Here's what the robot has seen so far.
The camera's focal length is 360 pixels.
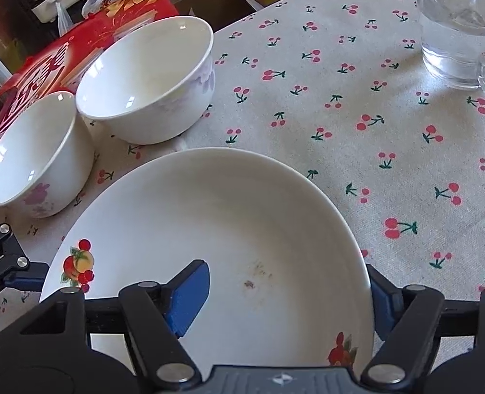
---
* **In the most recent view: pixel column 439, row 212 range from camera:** 17 centimetres
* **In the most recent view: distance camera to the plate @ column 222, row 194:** 16 centimetres
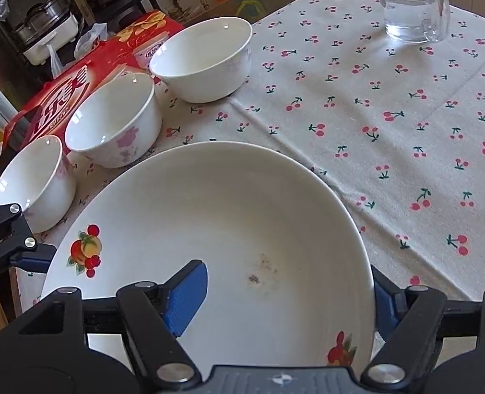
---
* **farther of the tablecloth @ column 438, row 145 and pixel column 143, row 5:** Pixel column 143, row 5
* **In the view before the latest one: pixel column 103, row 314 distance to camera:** 9 centimetres
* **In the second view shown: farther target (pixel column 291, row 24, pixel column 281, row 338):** Pixel column 291, row 24
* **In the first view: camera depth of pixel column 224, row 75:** 28 centimetres
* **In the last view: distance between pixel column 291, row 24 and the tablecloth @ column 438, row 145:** 26 centimetres
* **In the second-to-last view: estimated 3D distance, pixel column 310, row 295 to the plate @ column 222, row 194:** 6 centimetres
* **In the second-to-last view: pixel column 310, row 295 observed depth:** 13 centimetres
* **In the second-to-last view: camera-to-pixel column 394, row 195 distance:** 18 centimetres
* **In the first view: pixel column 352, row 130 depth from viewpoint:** 21 centimetres
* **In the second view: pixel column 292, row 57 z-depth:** 36 centimetres
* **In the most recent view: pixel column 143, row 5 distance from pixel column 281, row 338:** 174 centimetres
